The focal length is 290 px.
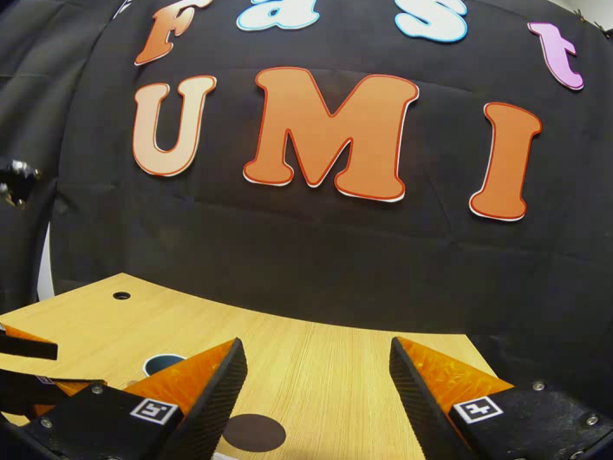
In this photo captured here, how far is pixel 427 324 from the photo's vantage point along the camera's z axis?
60.2cm

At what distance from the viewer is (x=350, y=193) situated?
1.857ft

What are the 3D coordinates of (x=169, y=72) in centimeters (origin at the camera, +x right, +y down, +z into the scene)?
(-37.3, -49.7, 60.4)

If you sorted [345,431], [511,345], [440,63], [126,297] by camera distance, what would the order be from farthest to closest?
[126,297]
[511,345]
[440,63]
[345,431]

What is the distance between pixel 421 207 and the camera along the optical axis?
1.773 ft

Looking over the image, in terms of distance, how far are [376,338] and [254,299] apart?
1.055 ft

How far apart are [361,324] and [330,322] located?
0.074 m

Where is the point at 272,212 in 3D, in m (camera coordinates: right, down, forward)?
(-0.073, -0.045, 0.619)

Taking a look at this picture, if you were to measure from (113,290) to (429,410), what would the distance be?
0.902 metres

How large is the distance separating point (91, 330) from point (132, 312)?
14.1 cm

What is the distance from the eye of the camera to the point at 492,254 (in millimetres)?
526

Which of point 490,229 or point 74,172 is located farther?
point 74,172

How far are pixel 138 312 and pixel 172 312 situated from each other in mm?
94

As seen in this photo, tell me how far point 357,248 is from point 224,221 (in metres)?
0.316

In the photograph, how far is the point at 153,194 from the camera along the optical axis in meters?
0.692

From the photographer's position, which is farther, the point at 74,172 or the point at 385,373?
the point at 74,172

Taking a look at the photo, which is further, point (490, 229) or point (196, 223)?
point (196, 223)

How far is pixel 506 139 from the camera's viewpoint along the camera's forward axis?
460mm

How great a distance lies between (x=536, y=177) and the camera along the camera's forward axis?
0.460 m

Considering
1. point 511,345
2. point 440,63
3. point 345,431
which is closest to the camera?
point 345,431

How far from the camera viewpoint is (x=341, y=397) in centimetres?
40.2

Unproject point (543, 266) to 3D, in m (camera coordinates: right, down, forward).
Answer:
(0.560, 0.088, 0.496)

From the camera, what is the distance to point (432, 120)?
0.492 meters
